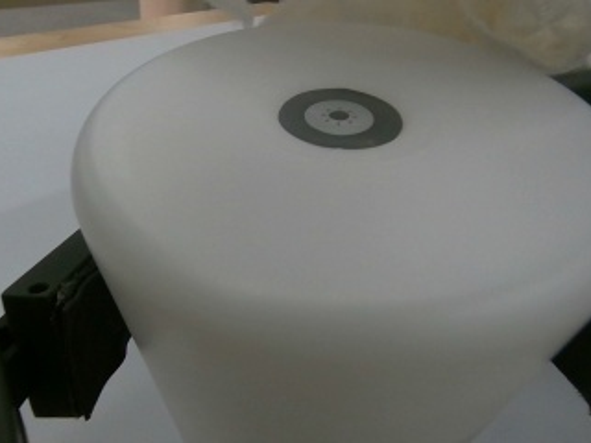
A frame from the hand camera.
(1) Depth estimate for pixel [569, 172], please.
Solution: 6.5 centimeters
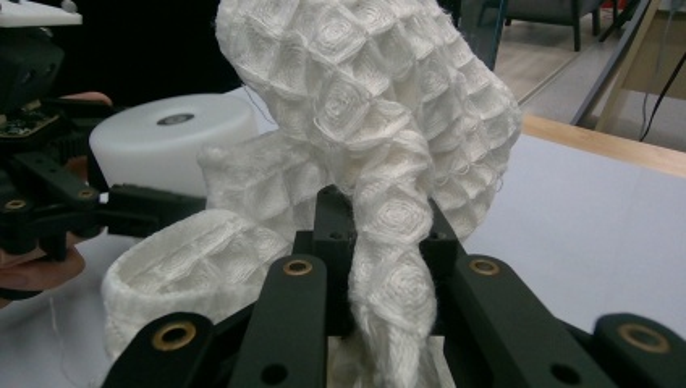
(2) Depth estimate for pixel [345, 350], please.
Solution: 7.9 centimeters
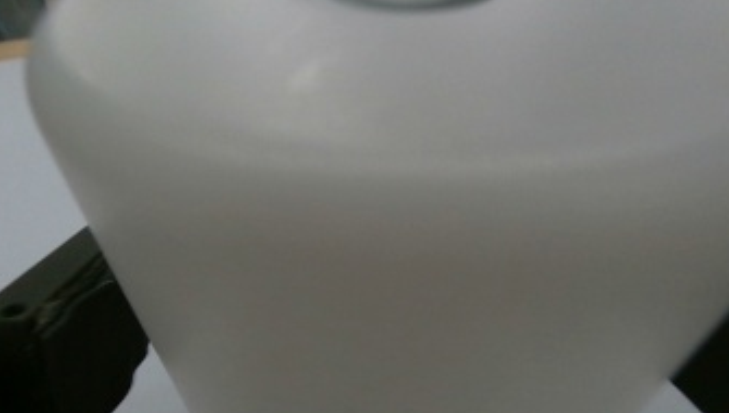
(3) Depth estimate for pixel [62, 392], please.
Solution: 6.4 centimeters
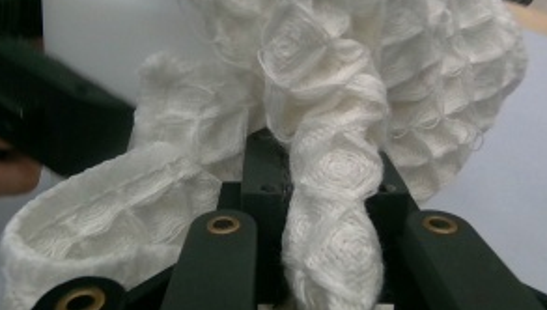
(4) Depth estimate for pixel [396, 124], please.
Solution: 11.3 centimeters
